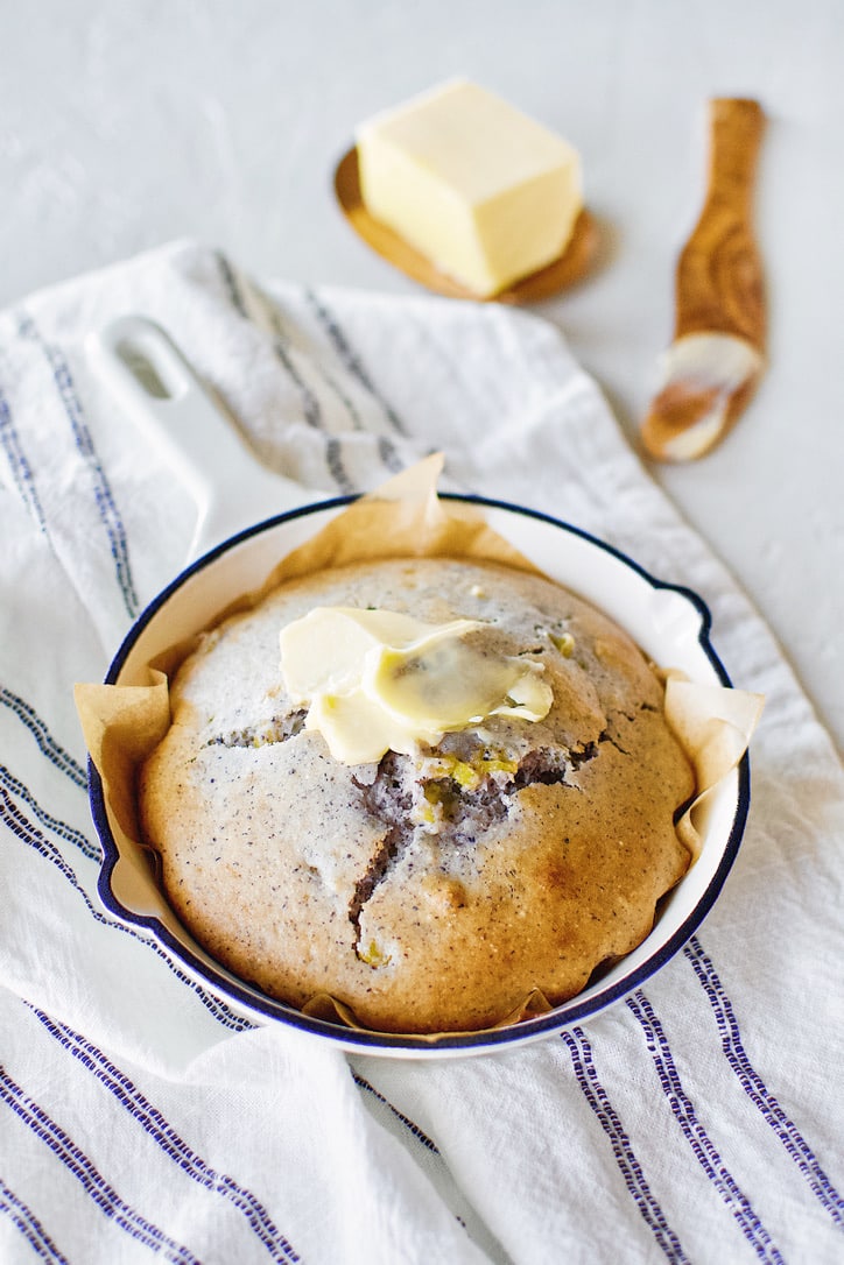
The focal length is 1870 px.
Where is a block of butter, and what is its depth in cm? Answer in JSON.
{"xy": [470, 184], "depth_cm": 76.9}
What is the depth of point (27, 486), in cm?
66.3
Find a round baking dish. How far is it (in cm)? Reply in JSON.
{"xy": [571, 567], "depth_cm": 61.9}
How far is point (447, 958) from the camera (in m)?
0.518
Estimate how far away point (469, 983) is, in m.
0.519
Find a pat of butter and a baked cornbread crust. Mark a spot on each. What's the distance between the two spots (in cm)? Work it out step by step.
Pat of butter: at (399, 679), depth ≈ 53.0 cm
Baked cornbread crust: at (427, 824), depth ≈ 52.9 cm
Gap in the image plane ≈ 4.2 cm
Depth gap = 53.0 − 52.9 = 0.1 cm
Total distance = √(gap in the image plane² + depth gap²) = √(4.2² + 0.1²) = 4.2 cm
